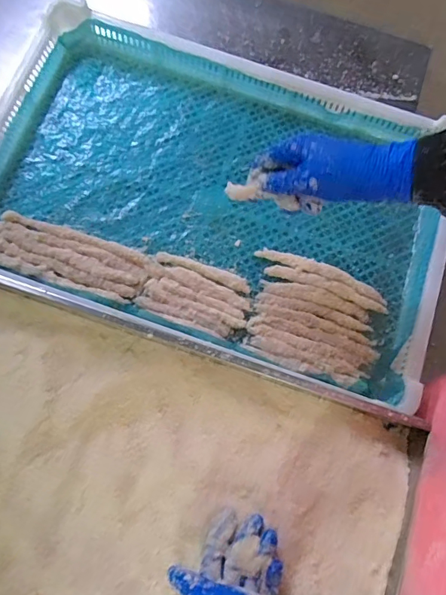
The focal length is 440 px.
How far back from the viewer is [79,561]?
1.547 feet

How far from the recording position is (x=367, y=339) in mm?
541

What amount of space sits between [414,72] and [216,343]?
0.517 metres

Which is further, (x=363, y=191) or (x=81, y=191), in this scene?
(x=81, y=191)

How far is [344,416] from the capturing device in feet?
1.563

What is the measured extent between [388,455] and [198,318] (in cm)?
26.1

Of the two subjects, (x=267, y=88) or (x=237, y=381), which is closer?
(x=237, y=381)

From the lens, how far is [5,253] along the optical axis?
0.548m

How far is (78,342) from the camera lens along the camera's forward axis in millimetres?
507

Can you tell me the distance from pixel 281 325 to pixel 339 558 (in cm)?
25.5

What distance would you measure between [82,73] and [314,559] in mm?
686

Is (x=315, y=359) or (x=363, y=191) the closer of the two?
(x=363, y=191)

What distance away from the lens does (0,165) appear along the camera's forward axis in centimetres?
58.2

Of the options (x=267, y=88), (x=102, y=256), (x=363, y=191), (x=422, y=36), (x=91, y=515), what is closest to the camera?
(x=363, y=191)

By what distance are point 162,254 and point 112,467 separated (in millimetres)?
259

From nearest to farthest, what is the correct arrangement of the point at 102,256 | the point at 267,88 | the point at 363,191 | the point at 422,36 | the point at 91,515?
1. the point at 363,191
2. the point at 91,515
3. the point at 102,256
4. the point at 267,88
5. the point at 422,36

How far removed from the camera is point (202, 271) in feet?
1.811

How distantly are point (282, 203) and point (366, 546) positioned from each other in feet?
1.193

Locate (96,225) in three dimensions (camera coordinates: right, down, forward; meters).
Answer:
(-0.164, -0.093, 0.571)

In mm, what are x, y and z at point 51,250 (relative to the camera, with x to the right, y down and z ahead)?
(-216, -59, 552)

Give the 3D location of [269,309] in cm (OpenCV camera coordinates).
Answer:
(5.7, 1.5, 54.3)

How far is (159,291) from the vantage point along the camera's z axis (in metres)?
0.542

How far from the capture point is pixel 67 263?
547 mm
